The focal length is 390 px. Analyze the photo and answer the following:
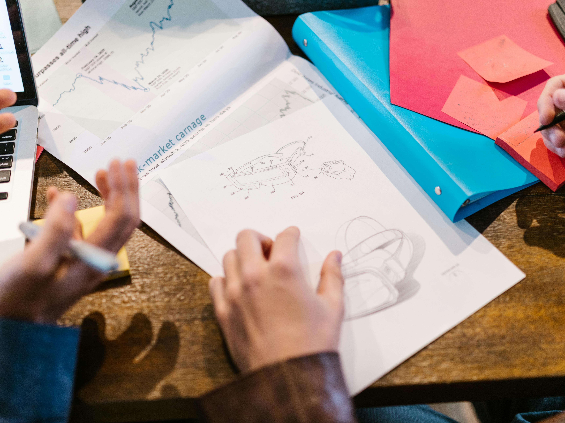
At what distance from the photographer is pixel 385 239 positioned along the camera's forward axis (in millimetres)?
494

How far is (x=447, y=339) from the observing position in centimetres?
43

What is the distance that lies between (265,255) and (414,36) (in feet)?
1.50

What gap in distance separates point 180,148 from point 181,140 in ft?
0.06

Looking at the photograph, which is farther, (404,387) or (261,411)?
(404,387)

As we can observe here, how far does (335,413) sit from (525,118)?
49 centimetres

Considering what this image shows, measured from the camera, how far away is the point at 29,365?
0.35 m

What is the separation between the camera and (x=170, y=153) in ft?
1.86

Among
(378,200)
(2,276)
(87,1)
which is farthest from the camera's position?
(87,1)

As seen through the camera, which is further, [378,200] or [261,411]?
[378,200]

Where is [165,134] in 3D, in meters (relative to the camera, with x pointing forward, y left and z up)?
(0.58, 0.18, 0.12)

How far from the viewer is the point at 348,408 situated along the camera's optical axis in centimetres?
35

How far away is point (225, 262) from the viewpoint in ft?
1.43

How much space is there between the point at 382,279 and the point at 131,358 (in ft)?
0.97

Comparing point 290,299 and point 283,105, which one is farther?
point 283,105

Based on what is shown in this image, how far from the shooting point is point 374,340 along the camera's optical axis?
0.42m

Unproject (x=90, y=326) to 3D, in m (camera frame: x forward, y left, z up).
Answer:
(0.43, 0.21, -0.13)

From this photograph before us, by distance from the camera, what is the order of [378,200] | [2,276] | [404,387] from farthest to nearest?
[378,200] → [404,387] → [2,276]

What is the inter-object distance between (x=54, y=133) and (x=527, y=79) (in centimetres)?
73

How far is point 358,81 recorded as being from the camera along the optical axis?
0.59 meters

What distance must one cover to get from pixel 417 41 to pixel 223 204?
16.7 inches

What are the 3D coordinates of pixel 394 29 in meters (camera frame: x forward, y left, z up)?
(0.66, -0.19, 0.31)

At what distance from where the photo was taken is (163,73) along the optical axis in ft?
2.06
